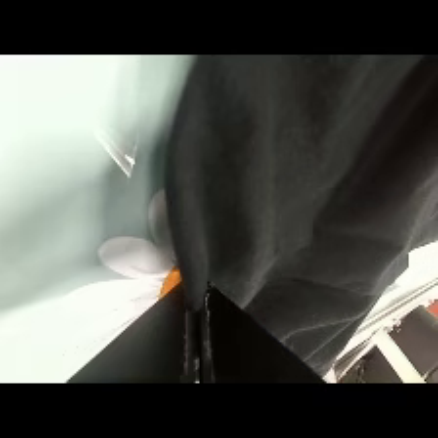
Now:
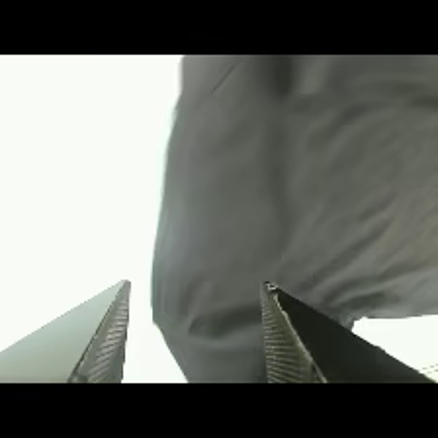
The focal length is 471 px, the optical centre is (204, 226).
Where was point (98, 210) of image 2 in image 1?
out of view
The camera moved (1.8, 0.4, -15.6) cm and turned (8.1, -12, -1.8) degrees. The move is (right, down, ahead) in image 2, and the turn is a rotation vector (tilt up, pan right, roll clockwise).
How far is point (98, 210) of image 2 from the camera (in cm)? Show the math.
In image 1: out of view, so can't triangulate
Depth ≈ 25.1 cm
